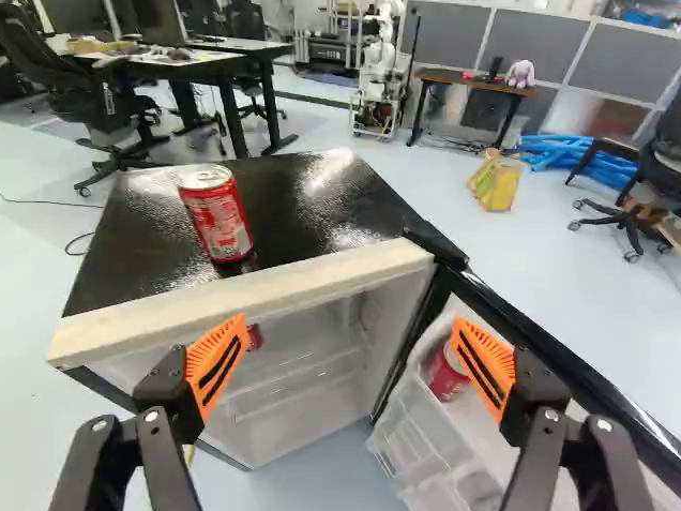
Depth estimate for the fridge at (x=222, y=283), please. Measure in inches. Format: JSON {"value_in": 11.9}
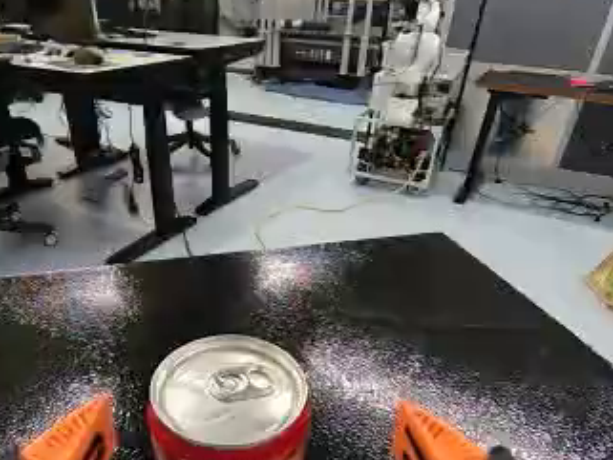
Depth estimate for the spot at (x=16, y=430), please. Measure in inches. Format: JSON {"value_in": 9.0}
